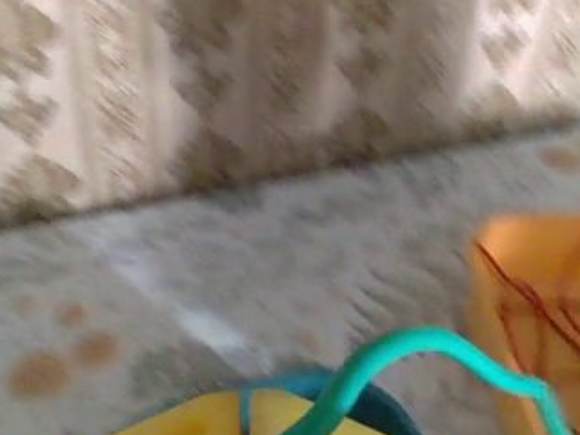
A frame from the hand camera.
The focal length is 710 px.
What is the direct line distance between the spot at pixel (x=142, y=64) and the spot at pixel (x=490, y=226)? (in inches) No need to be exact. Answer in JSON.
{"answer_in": 11}
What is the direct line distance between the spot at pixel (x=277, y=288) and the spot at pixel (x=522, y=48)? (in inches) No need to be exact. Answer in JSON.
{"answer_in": 13}
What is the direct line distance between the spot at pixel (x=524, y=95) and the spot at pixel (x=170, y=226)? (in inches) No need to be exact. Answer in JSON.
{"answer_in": 15}
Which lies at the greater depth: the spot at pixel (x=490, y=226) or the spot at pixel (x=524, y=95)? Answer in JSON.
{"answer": "spot at pixel (x=524, y=95)"}
